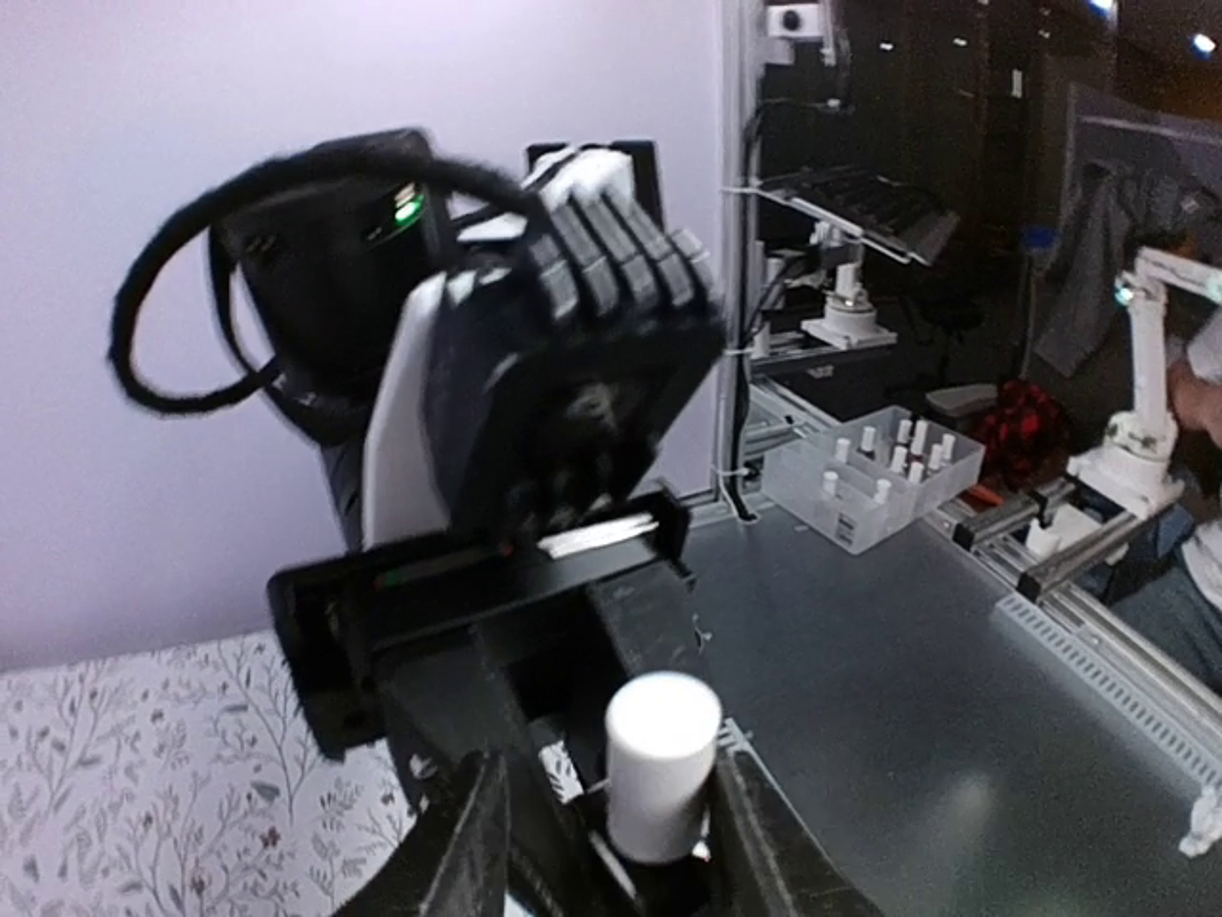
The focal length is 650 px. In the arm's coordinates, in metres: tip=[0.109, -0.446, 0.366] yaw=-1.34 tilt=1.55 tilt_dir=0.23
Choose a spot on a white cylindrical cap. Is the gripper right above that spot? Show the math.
White cylindrical cap: pixel (663, 717)
Spot straight below the gripper: (607, 779)
Gap right in the image ≈ 0.009 m
Gap up in the image ≈ -0.002 m
Image right, in the arm's axes = (cos(yaw), sin(yaw)) = (cos(-1.34), sin(-1.34)) = (0.229, -0.973)
Image up, in the arm's axes = (-sin(yaw), cos(yaw)) = (0.973, 0.229)
Move = gap right × image right + gap up × image up = 0.009 × (0.229, -0.973) + (-0.002) × (0.973, 0.229) = (0.000, -0.009) m
Target = tip + move = (0.109, -0.446) + (0.000, -0.009) = (0.109, -0.455) m
Distance to move = √(0.000² + (-0.009)²) = 0.009 m
Lined up (within 0.02 m)? 0.009 < 0.02, so yes
